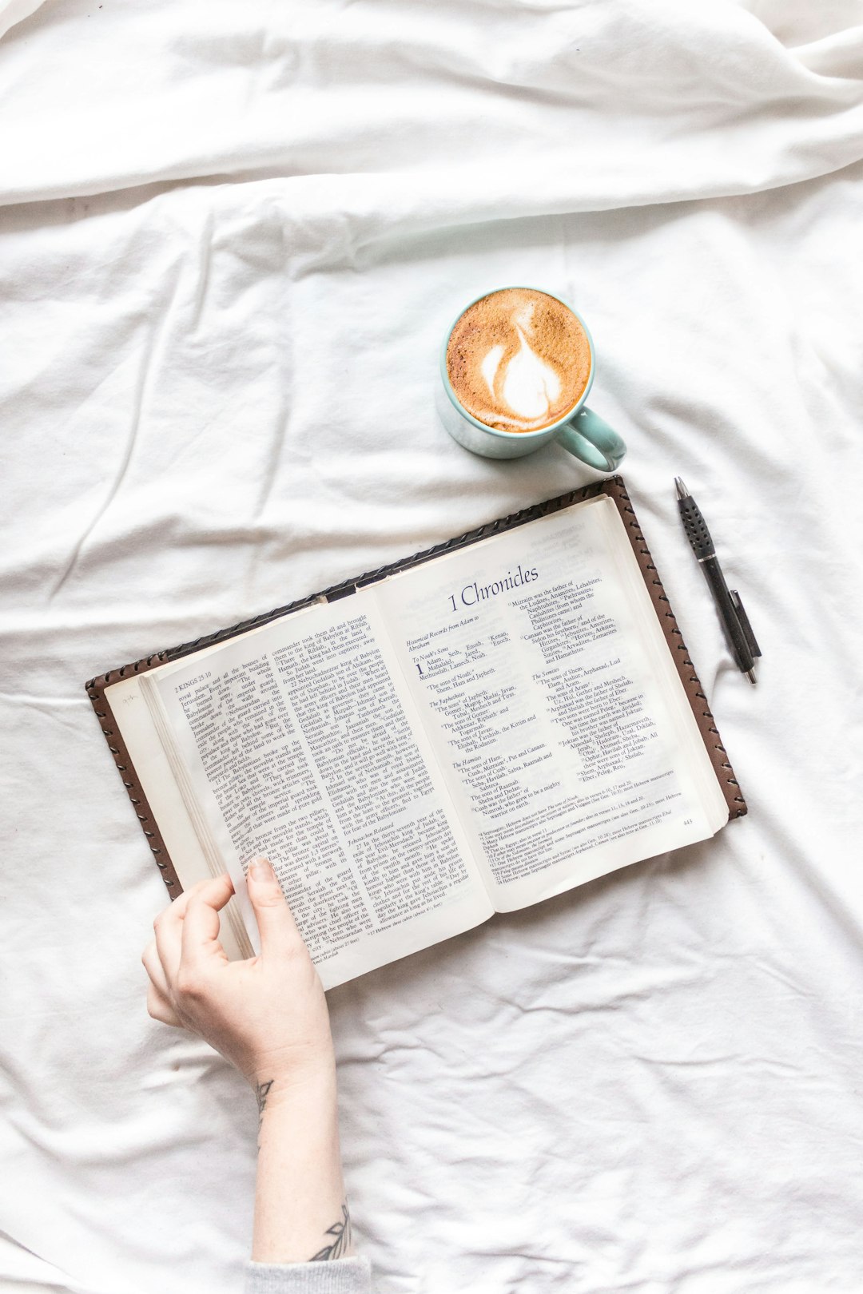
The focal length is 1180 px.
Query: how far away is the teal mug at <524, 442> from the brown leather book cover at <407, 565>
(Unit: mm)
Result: About 103mm.
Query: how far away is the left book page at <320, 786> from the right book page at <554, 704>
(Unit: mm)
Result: About 152mm.
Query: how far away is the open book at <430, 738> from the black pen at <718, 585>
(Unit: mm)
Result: About 204mm.
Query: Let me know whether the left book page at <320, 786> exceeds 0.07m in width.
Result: Yes
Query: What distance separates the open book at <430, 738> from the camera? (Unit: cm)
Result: Approximately 72.7cm.
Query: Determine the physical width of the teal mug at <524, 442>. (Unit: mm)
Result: Something like 94mm.
